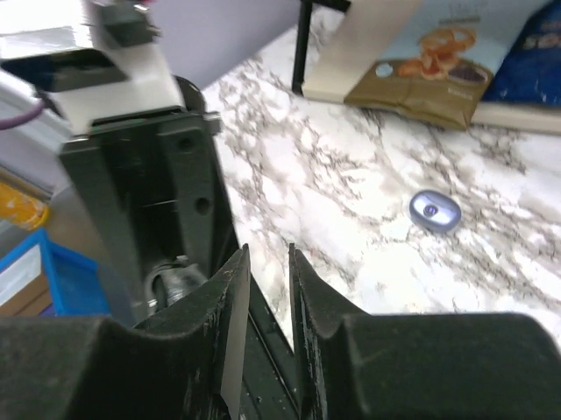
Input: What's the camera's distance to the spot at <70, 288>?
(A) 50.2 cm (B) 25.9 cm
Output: A
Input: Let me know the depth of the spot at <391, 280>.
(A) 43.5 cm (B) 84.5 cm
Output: A
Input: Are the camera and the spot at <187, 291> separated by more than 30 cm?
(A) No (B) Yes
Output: A
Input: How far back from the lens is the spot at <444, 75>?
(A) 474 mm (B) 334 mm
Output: A
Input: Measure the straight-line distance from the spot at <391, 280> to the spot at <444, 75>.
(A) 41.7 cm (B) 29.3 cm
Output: B
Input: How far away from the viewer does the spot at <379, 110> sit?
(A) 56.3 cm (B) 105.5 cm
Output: A
